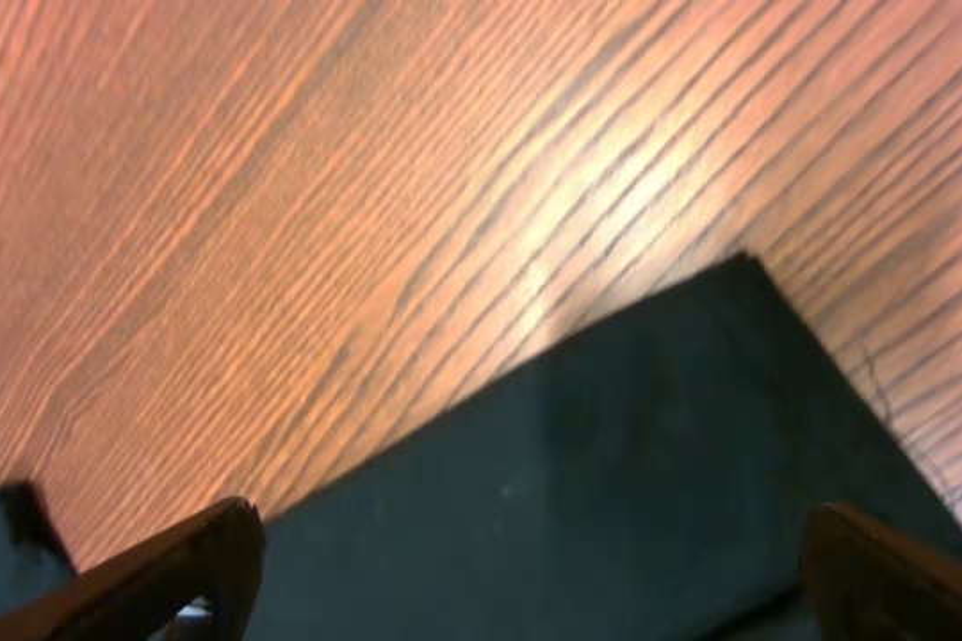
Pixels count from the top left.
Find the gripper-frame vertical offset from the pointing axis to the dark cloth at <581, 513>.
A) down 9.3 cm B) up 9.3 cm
A
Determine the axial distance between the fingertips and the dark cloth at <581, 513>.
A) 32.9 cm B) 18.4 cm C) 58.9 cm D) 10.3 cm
D
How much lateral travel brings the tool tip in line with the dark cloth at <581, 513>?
right 1.9 cm
